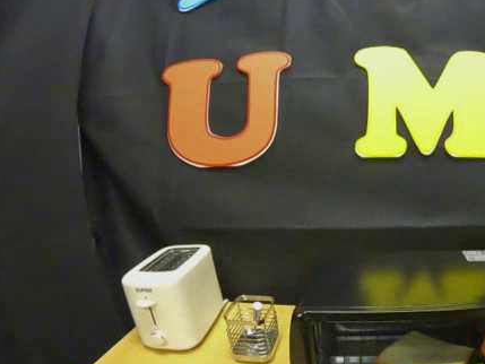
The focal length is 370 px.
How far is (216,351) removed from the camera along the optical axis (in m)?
0.554

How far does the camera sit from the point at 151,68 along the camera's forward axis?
83.9cm

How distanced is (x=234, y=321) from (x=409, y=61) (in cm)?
66.4

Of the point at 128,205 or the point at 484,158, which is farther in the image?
the point at 128,205

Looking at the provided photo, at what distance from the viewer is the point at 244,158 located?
0.780m

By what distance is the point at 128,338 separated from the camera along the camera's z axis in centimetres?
62.1

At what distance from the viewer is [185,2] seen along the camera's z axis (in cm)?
81.6

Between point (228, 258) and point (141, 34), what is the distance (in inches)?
26.32

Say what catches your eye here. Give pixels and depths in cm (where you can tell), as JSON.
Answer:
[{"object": "electric oven", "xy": [433, 328]}, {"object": "white toaster", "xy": [173, 296], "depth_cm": 54.4}, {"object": "small wire basket", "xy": [252, 328]}]

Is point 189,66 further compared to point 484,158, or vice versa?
point 189,66

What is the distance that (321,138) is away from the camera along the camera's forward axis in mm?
731

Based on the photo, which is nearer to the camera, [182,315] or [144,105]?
[182,315]

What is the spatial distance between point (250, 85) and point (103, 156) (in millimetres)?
416

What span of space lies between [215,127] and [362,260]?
1.569ft

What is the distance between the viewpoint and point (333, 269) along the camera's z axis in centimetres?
45.1

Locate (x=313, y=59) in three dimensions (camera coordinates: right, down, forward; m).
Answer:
(0.133, -0.303, 0.734)

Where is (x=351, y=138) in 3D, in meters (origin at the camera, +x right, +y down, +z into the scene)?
(0.220, -0.104, 0.713)

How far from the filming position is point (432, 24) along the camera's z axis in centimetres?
65.7
